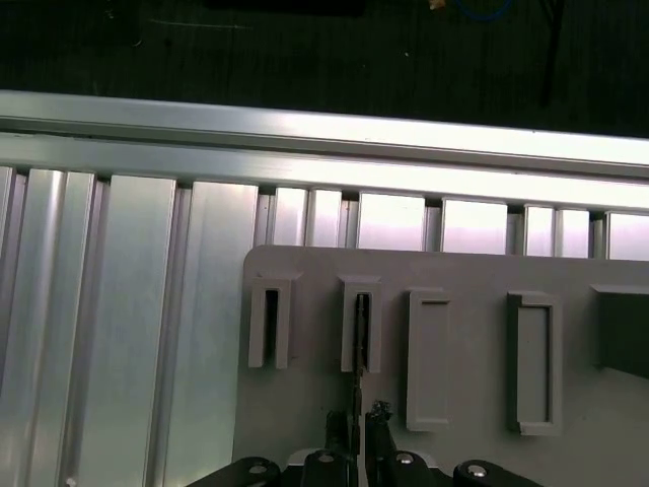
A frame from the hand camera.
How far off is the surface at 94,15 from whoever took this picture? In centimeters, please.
Depth: 99.9 centimeters.
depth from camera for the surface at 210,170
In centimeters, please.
Somewhere near 18.8 centimeters.
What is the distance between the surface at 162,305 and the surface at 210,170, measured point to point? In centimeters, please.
Approximately 6.6 centimeters.
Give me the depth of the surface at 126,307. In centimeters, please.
18.4 centimeters.
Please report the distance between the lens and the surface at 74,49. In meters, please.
Approximately 1.002 meters.
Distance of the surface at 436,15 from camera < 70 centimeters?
no
